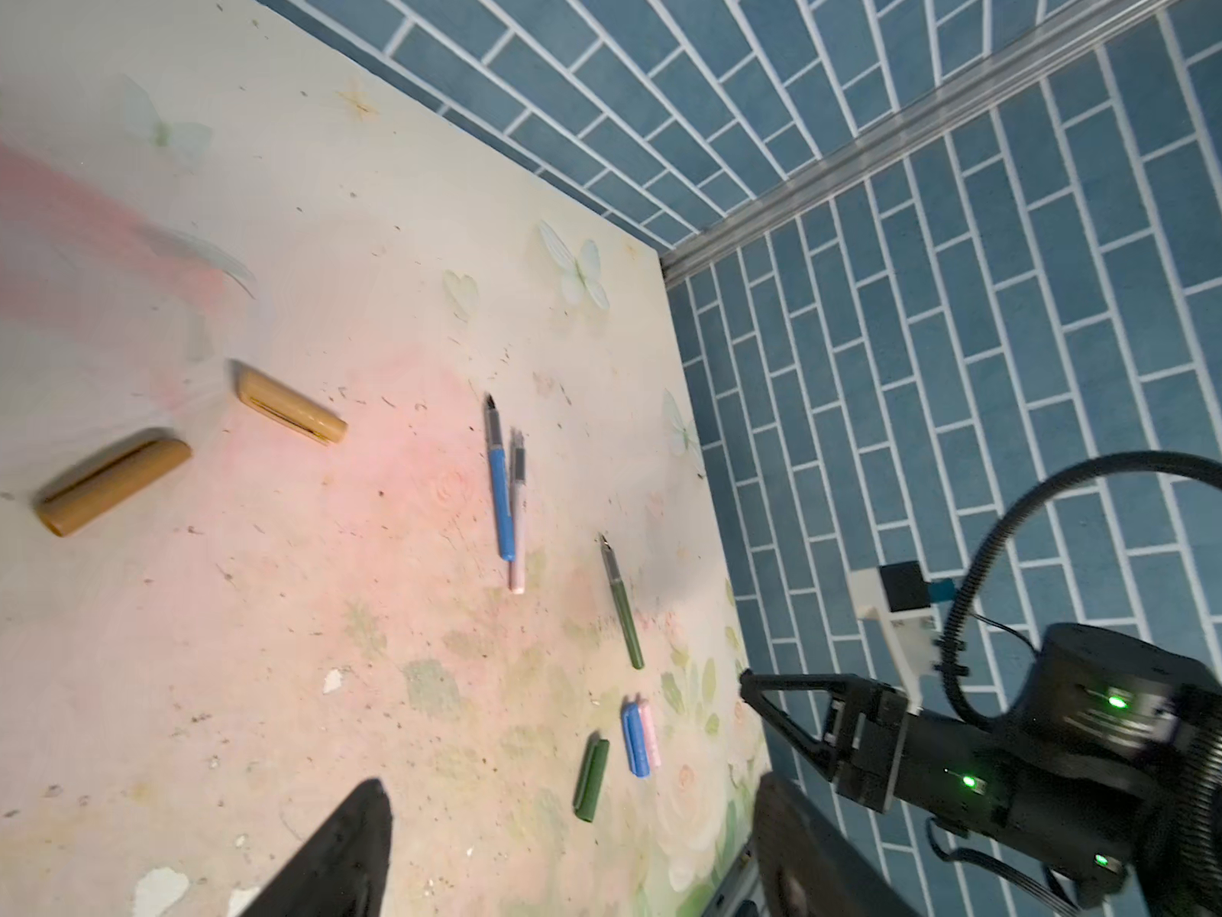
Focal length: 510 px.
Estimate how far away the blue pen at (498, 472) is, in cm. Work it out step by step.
Real size: about 12.5 cm
Edge pixels: (490, 396), (508, 561)
Apparent size = sqrt((508 - 490)^2 + (561 - 396)^2) = 166 px
Depth = focal length * real size / apparent size = 510 * 12.5 / 166 = 38.4 cm
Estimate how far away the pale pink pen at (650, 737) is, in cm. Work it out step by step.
Real size: about 6.3 cm
Edge pixels: (643, 699), (656, 768)
Apparent size = sqrt((656 - 643)^2 + (768 - 699)^2) = 70 px
Depth = focal length * real size / apparent size = 510 * 6.3 / 70 = 45.9 cm
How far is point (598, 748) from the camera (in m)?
0.417
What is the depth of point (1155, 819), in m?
0.242
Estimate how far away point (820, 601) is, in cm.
68.8
